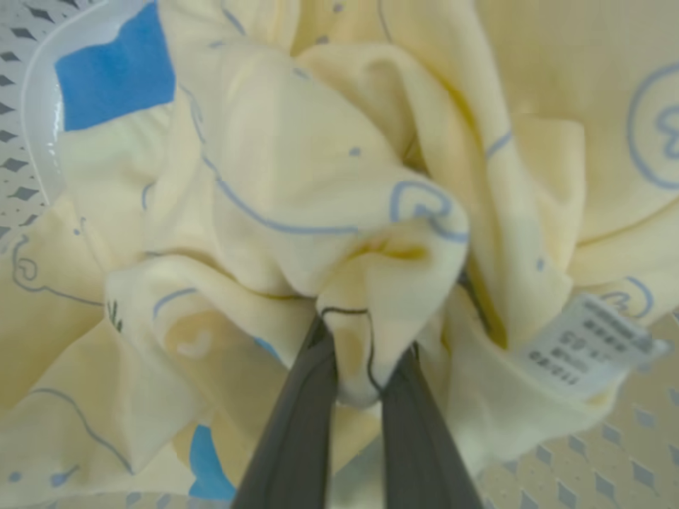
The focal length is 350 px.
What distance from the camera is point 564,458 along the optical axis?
127 millimetres

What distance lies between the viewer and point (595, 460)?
0.120 m

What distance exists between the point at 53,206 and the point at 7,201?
0.61 inches

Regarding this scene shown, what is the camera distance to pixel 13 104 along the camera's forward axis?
0.437ft

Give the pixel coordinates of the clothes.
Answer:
(344, 177)

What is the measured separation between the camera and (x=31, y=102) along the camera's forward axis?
5.39 inches

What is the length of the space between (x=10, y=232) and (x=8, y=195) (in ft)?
0.049

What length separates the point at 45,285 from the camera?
0.488 ft

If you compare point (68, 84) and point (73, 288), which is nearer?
point (68, 84)

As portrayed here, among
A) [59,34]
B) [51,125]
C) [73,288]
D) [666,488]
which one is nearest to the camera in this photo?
[666,488]

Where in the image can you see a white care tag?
(588,343)

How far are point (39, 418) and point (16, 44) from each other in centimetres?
13.4

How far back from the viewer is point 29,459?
0.402ft

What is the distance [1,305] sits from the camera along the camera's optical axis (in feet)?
0.422

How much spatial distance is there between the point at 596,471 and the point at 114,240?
0.220 metres

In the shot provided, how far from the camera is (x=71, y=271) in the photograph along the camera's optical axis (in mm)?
171

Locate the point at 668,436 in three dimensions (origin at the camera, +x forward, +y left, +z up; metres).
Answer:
(0.105, -0.107, -0.060)

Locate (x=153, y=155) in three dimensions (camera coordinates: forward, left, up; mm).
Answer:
(140, 74, 40)
